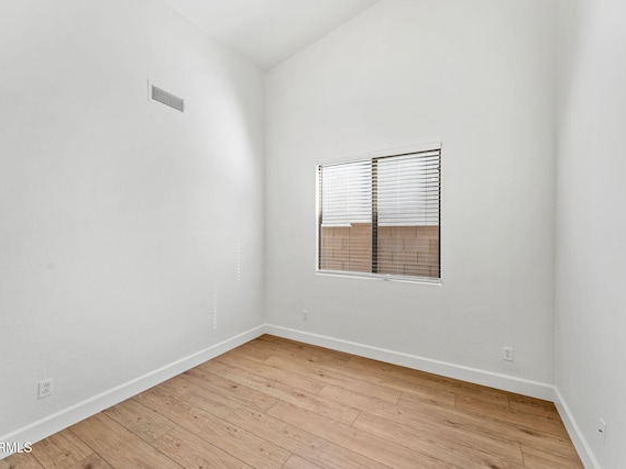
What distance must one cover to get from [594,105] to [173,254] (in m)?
3.13

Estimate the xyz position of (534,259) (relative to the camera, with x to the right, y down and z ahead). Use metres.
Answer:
(1.75, 0.20, 2.37)

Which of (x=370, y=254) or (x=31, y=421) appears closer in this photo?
(x=31, y=421)

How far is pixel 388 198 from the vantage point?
3.07 meters

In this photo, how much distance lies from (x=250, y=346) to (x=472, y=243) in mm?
2546

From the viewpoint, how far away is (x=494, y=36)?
249cm

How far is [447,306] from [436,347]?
40cm

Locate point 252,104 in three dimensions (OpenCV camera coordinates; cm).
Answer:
(-75, -160, 359)

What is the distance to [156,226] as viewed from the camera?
2.50m

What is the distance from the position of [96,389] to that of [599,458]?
3.08 metres

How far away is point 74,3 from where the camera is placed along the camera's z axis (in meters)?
1.95

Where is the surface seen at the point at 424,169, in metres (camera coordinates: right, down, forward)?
(1.07, -0.63, 2.86)

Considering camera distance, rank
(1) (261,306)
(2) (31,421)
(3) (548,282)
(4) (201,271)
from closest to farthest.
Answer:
1. (2) (31,421)
2. (3) (548,282)
3. (4) (201,271)
4. (1) (261,306)

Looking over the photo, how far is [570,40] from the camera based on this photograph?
2.02 meters

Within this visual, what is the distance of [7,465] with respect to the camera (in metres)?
1.59

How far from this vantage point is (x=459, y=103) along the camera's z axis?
2617mm

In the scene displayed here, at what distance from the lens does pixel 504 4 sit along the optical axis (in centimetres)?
245

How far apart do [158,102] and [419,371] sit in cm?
339

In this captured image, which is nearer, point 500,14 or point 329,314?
point 500,14

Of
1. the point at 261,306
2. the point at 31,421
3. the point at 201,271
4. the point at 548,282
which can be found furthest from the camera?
the point at 261,306

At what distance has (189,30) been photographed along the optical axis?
9.09 ft

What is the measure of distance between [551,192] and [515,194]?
0.75 feet

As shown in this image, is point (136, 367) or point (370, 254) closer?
point (136, 367)
